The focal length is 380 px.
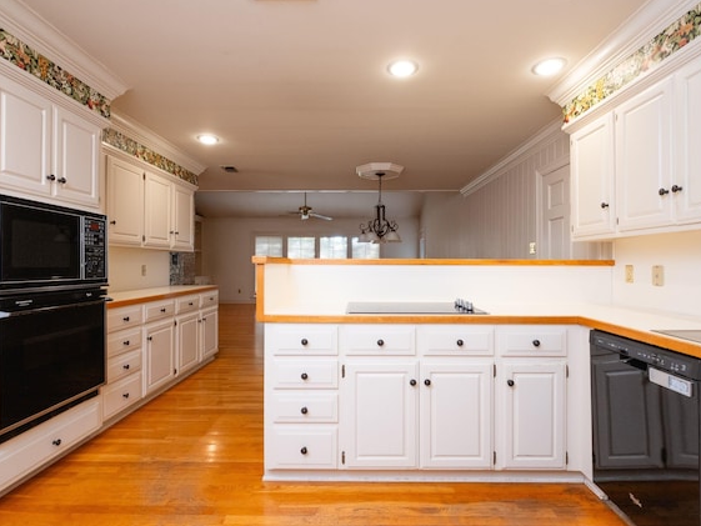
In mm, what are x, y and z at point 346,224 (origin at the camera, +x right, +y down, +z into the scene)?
(-102, -1093, 10892)

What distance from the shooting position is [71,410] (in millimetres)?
2191

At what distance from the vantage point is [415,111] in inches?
119

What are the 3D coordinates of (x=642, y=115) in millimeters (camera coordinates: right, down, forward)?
(1416, -713, 1832)

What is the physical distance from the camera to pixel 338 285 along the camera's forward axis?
2.38 m

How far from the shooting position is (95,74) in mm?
2319

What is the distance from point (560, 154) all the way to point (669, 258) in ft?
5.07

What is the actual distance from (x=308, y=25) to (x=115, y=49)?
3.64ft

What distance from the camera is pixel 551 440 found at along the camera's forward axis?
1.88m

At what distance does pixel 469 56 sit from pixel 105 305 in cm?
266

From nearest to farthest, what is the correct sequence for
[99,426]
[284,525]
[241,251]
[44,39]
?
[284,525], [44,39], [99,426], [241,251]

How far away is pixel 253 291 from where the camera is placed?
10829mm

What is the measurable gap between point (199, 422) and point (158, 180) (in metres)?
2.29

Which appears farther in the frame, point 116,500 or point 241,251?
point 241,251

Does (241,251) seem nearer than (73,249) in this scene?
No

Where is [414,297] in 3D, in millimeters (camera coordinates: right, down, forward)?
(398, 218, 2389)

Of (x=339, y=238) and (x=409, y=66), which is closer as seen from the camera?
(x=409, y=66)

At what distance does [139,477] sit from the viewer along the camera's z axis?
6.68ft

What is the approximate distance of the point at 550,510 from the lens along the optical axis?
5.65 ft

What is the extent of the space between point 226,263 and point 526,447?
9927 millimetres

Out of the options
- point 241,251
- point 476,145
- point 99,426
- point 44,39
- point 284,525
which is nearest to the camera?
point 284,525

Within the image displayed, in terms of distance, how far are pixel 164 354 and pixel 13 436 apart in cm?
143

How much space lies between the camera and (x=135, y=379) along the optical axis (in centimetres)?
287
